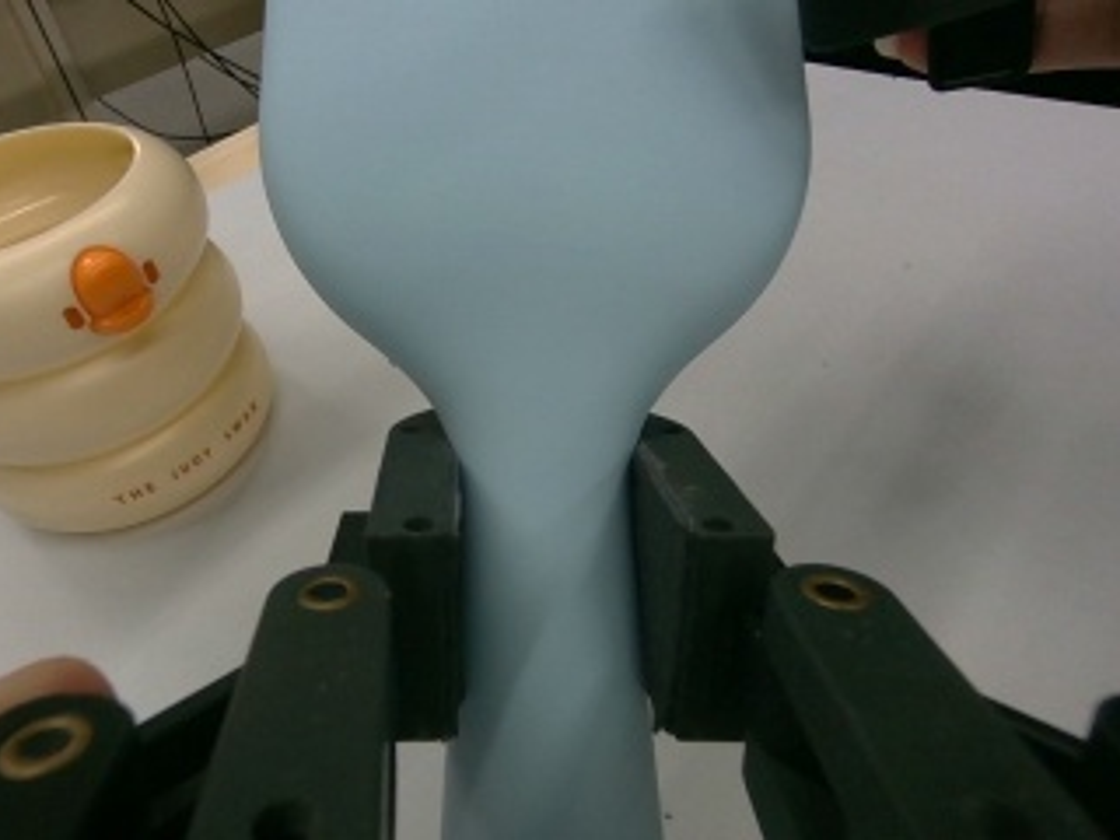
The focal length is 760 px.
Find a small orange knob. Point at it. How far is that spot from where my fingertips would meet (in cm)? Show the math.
Where the fingertips would meet: at (537, 470), depth ≈ 11.4 cm
Small orange knob: at (110, 278), depth ≈ 19.1 cm
Forward = object depth - fingertip depth = 19.1 - 11.4 = 7.7 cm
Right of the fingertips ≈ -10.1 cm
Down from the fingertips ≈ -4.3 cm
Total distance = √(forward² + right² + down²) = √(7.7² + (-10.1)² + (-4.3)²) = 13.4 cm
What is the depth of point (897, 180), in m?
0.339
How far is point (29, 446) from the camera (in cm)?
21.4
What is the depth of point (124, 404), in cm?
21.4
